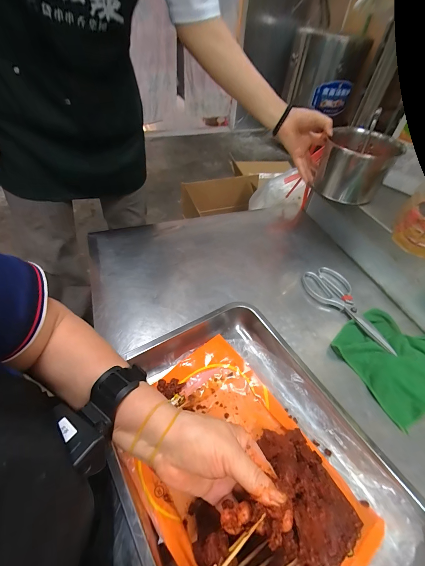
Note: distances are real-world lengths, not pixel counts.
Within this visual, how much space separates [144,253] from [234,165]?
1333mm

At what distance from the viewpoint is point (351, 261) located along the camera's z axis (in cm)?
64.0

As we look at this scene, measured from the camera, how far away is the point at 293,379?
39.2 cm

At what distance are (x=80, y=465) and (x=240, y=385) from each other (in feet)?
0.80

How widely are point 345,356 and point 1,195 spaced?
241.1 centimetres

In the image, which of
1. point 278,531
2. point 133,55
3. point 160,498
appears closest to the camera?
point 278,531

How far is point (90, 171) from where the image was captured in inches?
29.42

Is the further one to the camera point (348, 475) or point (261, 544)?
point (348, 475)

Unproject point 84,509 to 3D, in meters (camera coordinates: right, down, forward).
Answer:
(-0.106, 0.187, 0.213)

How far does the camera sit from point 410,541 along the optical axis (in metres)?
0.30

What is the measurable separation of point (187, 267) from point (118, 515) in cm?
41.5

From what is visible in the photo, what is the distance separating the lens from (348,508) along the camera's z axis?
30.4 cm

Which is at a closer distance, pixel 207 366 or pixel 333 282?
pixel 207 366

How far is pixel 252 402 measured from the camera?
390 mm

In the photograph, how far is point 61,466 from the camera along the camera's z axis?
7.64 inches

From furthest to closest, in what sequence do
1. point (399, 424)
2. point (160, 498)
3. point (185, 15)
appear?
point (185, 15), point (399, 424), point (160, 498)

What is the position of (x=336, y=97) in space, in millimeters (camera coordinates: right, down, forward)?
(989, -1481, 2054)

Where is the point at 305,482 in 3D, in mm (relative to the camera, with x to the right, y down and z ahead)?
(100, 214, 275)

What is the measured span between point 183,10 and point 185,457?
0.68m

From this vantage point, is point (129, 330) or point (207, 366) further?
point (129, 330)

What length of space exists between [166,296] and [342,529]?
1.356 ft

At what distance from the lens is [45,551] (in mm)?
169

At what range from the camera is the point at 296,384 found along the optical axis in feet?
1.25
